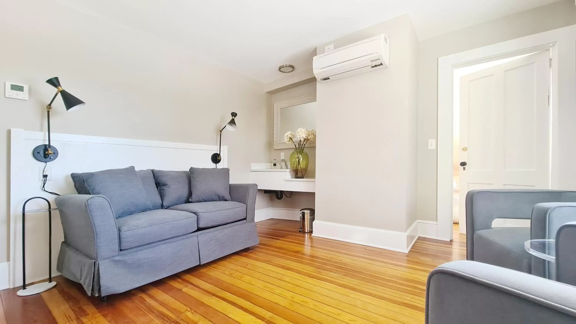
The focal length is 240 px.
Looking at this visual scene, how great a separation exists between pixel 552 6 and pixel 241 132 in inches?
143

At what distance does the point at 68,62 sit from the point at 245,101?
2.11 meters

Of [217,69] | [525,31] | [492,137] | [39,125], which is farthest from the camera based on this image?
[217,69]

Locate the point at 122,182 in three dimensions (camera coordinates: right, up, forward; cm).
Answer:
(-135, -17, 193)

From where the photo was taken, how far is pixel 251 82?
3877 millimetres

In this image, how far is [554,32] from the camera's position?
2.15m

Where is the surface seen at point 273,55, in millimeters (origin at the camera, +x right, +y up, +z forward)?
(-193, 1413, 3133)

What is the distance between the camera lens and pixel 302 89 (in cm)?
383

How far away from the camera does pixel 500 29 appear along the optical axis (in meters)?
2.41

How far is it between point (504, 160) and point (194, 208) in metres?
3.31

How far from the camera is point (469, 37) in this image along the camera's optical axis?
2.56 m

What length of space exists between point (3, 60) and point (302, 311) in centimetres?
279

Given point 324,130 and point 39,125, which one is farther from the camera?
point 324,130

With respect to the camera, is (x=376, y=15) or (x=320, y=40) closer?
(x=376, y=15)

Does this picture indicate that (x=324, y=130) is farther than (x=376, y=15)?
Yes

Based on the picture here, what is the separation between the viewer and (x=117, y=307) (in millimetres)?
1435

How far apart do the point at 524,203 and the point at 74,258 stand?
293cm

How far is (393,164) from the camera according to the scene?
2381mm

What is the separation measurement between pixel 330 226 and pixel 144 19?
2.95 m

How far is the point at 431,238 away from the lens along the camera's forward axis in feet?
9.03

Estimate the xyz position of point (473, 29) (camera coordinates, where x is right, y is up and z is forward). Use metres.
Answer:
(2.00, 1.43, 2.54)

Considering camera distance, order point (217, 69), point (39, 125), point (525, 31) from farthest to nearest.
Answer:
point (217, 69) → point (525, 31) → point (39, 125)

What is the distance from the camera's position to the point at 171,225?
5.98 feet
